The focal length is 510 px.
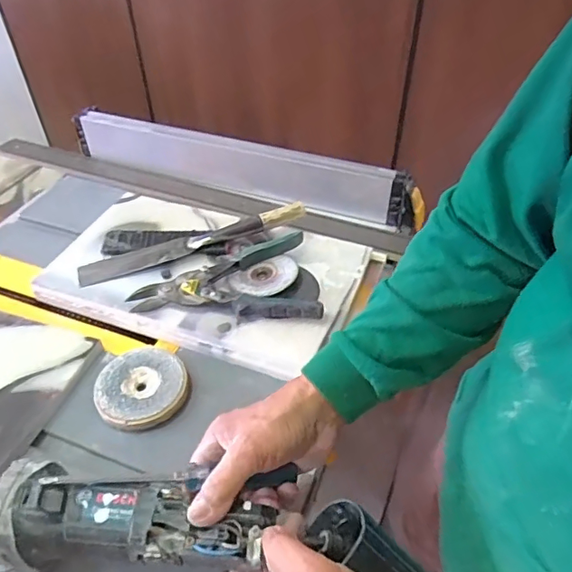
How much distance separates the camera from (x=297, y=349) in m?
0.603

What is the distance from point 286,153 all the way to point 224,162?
0.364ft

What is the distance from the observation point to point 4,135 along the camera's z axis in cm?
219.7

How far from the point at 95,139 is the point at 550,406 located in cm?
86.4

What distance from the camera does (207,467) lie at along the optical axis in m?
0.426

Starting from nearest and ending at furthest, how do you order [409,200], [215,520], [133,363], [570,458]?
[570,458] < [215,520] < [133,363] < [409,200]

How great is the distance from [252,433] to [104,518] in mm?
128

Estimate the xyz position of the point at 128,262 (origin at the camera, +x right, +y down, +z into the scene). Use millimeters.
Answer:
(-215, -33, 690)

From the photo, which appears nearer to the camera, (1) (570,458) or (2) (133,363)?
(1) (570,458)

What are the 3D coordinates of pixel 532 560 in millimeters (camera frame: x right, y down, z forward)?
(154, 172, 316)

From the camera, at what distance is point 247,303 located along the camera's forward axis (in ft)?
2.013

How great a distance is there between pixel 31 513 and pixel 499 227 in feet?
1.370

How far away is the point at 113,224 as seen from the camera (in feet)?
2.479

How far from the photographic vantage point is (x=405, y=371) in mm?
422

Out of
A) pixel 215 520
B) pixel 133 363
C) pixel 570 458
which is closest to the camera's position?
pixel 570 458

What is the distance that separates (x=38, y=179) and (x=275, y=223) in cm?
131.8

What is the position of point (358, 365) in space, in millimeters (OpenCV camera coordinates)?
(61, 66, 421)

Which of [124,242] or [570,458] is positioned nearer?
[570,458]

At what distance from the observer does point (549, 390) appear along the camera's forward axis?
0.938 ft

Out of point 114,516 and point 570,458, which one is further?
point 114,516

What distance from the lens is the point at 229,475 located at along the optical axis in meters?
0.385

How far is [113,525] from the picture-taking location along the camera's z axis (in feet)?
1.257

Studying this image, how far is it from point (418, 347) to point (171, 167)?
0.617 meters
